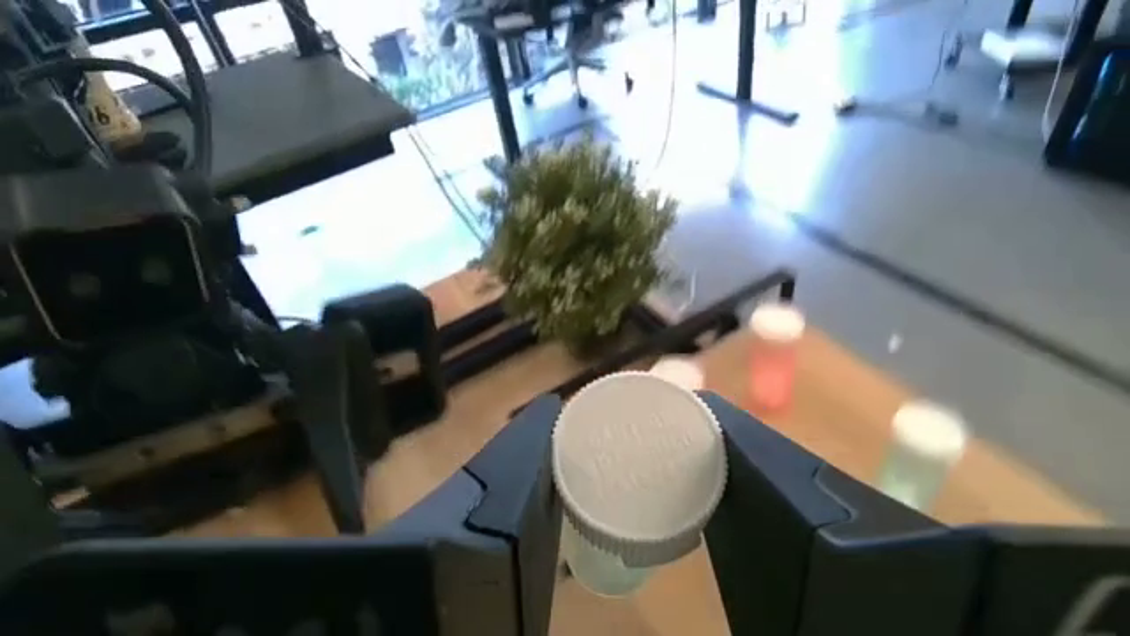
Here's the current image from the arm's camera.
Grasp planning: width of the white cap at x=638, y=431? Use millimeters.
26 millimeters
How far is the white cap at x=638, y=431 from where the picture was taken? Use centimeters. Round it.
9 centimeters
